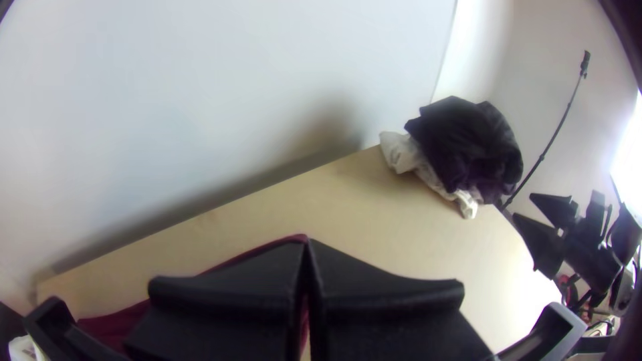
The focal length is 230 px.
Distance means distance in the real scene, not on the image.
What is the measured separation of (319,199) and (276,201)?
0.291 ft

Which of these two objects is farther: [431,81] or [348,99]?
[431,81]

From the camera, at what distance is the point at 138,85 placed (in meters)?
0.303

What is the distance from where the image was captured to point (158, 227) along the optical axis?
53.4 centimetres

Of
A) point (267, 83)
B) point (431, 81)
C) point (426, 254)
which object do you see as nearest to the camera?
point (426, 254)

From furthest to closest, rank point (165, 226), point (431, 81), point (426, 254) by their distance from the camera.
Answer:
point (431, 81) → point (165, 226) → point (426, 254)

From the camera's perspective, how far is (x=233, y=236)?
0.408 metres

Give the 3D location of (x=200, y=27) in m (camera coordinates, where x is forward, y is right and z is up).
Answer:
(0.300, -0.179, 0.273)

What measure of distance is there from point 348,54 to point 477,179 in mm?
421

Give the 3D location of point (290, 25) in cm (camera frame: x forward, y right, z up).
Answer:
(38.2, -2.8, 32.1)

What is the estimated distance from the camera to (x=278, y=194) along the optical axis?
1.570ft

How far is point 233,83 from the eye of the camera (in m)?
0.414

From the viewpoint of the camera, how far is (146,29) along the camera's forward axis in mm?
246

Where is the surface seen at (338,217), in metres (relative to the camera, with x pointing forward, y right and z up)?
(0.443, 0.065, -0.063)

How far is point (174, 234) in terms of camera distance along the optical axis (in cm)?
40.2

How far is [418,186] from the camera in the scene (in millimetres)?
503

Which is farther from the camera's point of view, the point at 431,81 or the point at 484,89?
the point at 484,89

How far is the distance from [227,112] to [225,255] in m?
0.287

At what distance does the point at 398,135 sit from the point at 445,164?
185 millimetres

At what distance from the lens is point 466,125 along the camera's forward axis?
0.381 m

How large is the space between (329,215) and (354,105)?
0.358 metres

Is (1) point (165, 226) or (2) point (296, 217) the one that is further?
(1) point (165, 226)

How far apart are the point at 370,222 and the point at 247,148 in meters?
0.330
